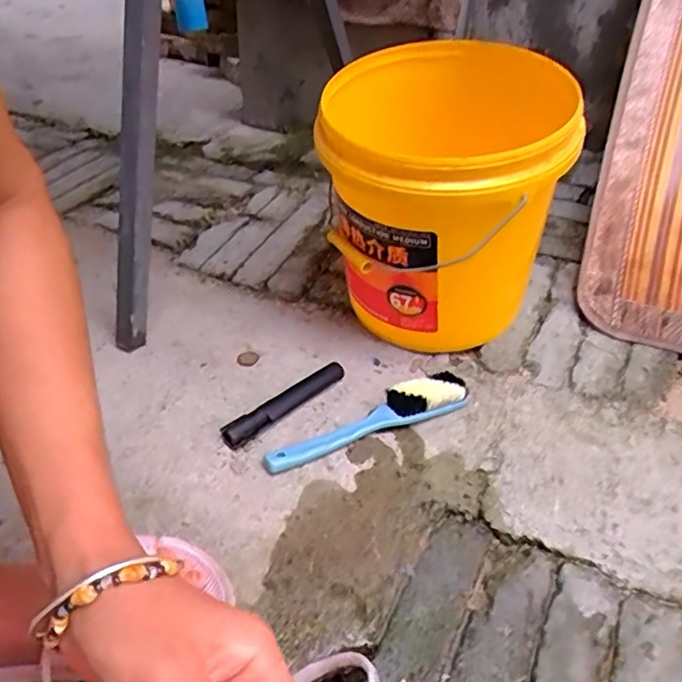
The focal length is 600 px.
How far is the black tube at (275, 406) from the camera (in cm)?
62.9
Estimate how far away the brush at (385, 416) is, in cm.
61.3
